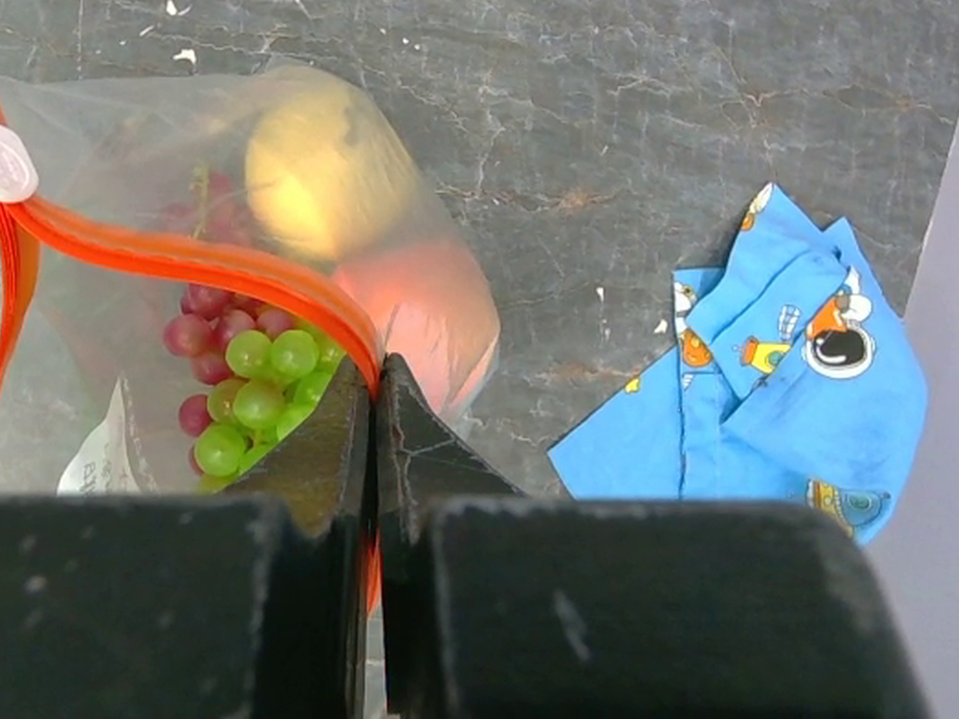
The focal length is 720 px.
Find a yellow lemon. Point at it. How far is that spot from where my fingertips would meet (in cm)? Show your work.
Where the fingertips would meet: at (374, 362), depth ≈ 14.9 cm
Yellow lemon: at (332, 178), depth ≈ 37.4 cm
Forward = object depth - fingertip depth = 37.4 - 14.9 = 22.5 cm
Right of the fingertips ≈ -2.4 cm
Down from the fingertips ≈ -7.0 cm
Straight-line distance = sqrt(forward^2 + right^2 + down^2) = sqrt(22.5^2 + (-2.4)^2 + (-7.0)^2) = 23.7 cm
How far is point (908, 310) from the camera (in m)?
0.498
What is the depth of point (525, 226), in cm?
41.3
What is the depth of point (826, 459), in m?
0.422
